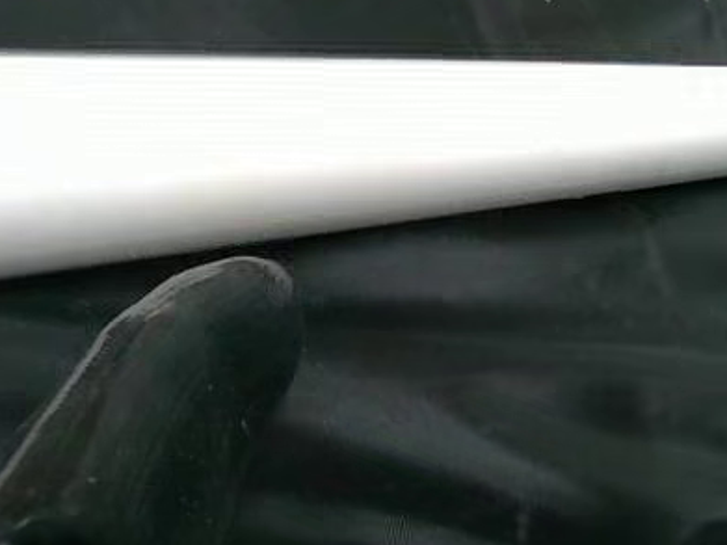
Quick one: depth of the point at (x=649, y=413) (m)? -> 0.145 m
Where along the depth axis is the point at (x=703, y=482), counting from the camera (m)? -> 0.140 m
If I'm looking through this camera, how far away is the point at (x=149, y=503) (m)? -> 0.066 m
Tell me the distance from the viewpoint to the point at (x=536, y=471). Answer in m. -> 0.133 m
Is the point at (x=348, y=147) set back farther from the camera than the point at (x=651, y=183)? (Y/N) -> N
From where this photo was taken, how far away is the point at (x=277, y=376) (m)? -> 0.098 m
